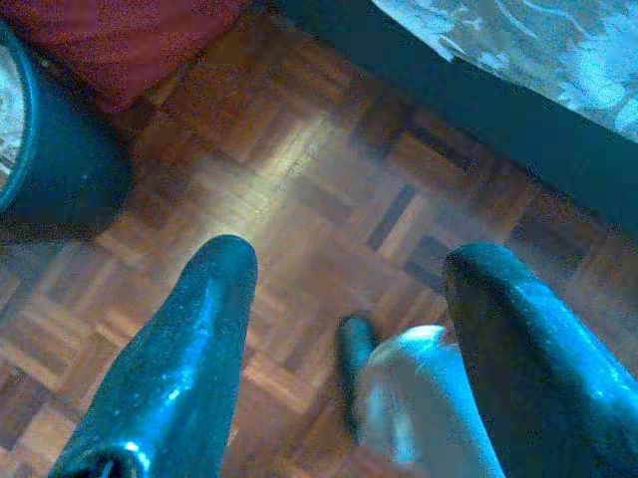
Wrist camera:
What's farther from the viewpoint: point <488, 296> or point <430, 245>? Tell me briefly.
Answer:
Of the pair point <488, 296> and point <430, 245>, the one farther out is point <430, 245>.
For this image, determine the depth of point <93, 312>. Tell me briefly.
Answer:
Point <93, 312> appears at a camera distance of 693 millimetres.
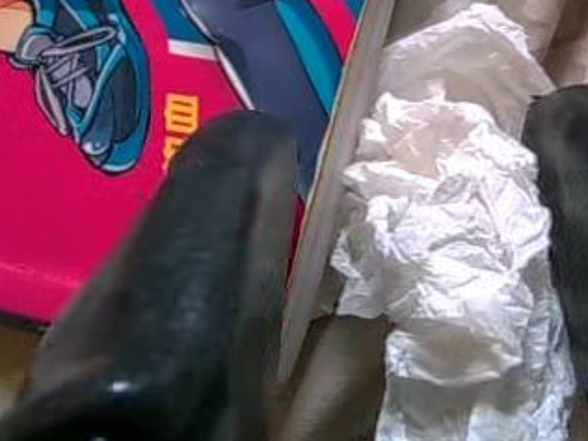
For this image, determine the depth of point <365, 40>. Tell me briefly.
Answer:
Point <365, 40> appears at a camera distance of 116 millimetres.
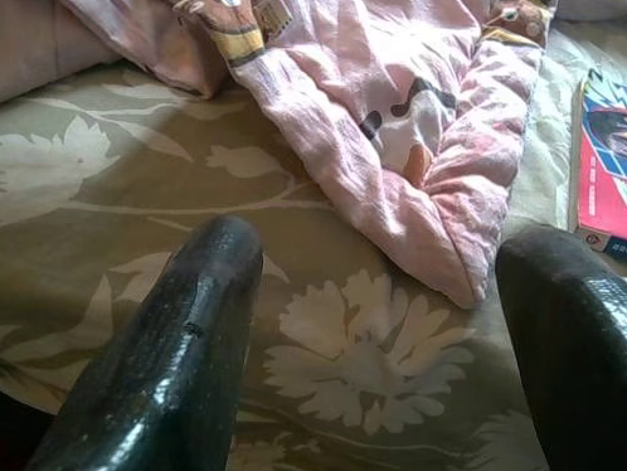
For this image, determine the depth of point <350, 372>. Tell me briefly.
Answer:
Point <350, 372> appears at a camera distance of 272 millimetres.
